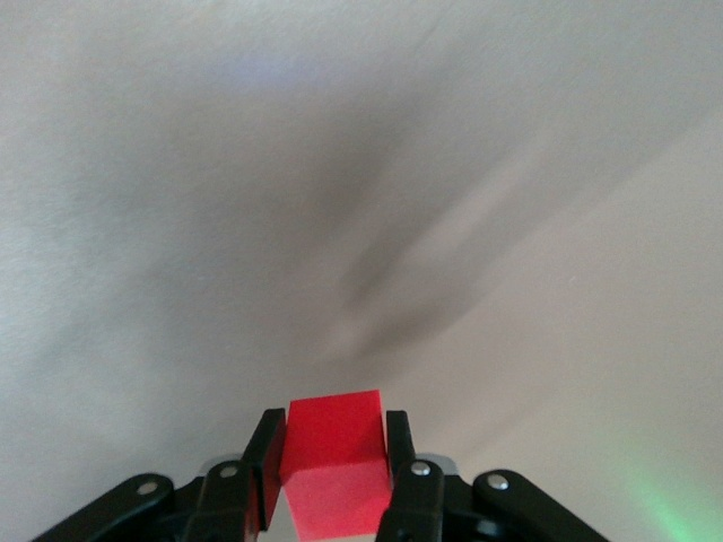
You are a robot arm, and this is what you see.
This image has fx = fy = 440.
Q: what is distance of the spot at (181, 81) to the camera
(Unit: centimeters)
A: about 14.8cm
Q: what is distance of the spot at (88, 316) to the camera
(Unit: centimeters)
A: about 18.3cm
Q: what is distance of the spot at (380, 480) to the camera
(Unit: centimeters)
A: about 13.8cm
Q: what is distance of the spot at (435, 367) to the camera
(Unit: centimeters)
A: about 22.9cm
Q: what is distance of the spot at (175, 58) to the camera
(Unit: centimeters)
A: about 14.4cm
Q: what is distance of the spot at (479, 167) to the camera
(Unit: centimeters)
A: about 18.0cm
